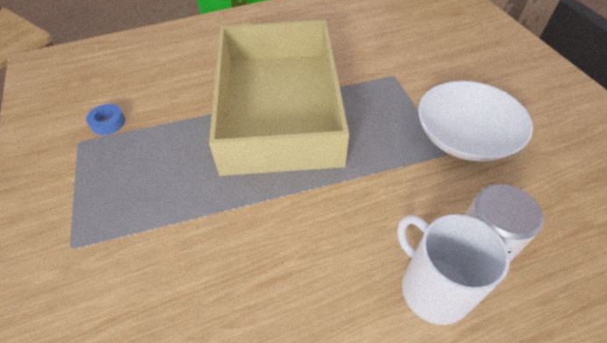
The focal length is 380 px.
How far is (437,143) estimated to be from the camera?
585 millimetres

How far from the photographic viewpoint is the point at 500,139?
2.056ft

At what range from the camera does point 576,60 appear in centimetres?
183.2

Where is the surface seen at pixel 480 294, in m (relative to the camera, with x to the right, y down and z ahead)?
(0.177, 0.123, 0.377)

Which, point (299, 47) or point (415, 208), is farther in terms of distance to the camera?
point (299, 47)

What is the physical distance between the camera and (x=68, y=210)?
566 millimetres

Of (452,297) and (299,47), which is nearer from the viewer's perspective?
(452,297)

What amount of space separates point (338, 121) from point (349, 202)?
129mm

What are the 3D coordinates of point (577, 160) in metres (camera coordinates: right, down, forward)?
(0.437, -0.018, 0.610)

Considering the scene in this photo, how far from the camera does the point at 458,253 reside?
1.546 ft

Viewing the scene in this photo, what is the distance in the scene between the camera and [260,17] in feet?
2.902

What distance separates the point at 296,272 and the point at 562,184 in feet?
1.400

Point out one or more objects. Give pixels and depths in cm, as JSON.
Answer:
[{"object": "bowl", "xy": [474, 121], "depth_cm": 66.0}, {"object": "mug", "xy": [457, 260], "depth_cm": 48.2}]

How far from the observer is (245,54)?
77.3 centimetres

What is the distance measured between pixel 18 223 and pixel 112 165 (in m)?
0.152

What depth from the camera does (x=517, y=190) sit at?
44.2 cm

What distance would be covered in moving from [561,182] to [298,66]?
0.498m

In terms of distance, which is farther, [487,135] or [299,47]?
[299,47]
